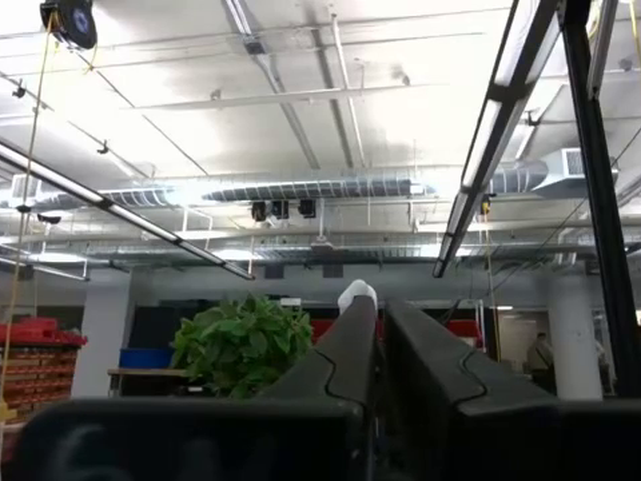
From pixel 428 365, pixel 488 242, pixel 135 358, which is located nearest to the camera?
pixel 428 365

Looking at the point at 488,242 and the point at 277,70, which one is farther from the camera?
the point at 488,242

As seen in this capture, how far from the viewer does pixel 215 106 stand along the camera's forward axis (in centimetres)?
314.4

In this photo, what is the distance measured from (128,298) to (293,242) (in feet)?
6.57

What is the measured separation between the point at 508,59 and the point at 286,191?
251.8cm

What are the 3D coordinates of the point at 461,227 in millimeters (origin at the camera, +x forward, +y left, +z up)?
(3862, -1283, 115)

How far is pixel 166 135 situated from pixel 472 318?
321.5cm

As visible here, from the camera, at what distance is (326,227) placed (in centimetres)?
479.1

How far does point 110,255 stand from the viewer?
17.017 feet

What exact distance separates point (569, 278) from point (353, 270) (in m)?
2.63

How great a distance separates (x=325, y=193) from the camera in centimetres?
399.2

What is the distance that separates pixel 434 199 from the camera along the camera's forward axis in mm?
4241

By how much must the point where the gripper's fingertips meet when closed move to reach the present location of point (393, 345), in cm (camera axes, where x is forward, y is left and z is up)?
(-1.6, 0.1, -0.3)

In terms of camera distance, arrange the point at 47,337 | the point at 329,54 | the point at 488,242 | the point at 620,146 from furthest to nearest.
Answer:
the point at 488,242, the point at 47,337, the point at 620,146, the point at 329,54

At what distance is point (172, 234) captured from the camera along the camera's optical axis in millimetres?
4591

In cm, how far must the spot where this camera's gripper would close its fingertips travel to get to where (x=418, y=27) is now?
270.8

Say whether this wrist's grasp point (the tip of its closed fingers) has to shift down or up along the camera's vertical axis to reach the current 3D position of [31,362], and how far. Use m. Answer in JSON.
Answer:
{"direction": "down", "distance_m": 1.034}

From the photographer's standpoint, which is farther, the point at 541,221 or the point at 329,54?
the point at 541,221

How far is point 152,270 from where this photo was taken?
17.741ft

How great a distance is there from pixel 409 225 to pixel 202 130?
2.38 metres

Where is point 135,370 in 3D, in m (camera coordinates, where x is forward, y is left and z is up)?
(4.212, 1.761, -1.245)

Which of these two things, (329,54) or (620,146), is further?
(620,146)

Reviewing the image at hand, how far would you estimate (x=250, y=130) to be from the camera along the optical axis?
11.519 feet

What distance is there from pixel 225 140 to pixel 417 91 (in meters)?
1.64

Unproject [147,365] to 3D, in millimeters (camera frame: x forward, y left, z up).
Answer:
(4304, 1683, -1221)

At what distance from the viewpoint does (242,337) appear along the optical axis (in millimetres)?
636

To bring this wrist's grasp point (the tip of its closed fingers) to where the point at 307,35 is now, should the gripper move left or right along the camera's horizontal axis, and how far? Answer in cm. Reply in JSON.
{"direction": "left", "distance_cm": 8.8}
